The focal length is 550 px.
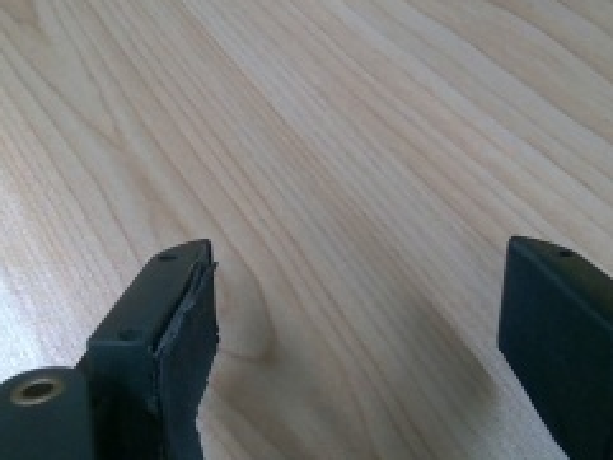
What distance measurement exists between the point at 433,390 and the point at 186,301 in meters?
0.06

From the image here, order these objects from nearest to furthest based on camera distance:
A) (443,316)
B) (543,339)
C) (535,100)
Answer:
(543,339) < (443,316) < (535,100)

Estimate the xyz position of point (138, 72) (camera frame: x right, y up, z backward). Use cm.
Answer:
(-4.6, 4.3, -15.2)

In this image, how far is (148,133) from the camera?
142 mm

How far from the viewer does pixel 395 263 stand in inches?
4.93

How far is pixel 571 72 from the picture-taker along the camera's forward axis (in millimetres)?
151

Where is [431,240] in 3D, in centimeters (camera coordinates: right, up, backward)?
(2.9, -0.2, -12.8)

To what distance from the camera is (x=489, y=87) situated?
0.488ft

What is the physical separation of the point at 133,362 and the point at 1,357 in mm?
68

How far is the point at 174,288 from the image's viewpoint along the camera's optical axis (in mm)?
79

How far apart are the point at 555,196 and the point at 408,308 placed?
1.87 inches

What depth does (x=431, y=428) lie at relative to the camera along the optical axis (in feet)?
0.36

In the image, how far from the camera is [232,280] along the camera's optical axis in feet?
0.41

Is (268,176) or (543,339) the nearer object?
(543,339)

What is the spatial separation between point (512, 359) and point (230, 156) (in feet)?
0.27

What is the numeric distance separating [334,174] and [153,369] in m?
0.08

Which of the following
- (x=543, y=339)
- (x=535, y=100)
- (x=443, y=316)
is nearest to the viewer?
(x=543, y=339)

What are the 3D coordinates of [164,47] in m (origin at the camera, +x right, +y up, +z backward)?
(-0.040, 0.051, -0.156)

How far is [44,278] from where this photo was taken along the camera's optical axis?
4.89 inches

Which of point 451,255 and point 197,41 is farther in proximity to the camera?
point 197,41

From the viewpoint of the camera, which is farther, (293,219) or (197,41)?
(197,41)

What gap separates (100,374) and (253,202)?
0.235ft

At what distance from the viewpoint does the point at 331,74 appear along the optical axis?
0.15 metres
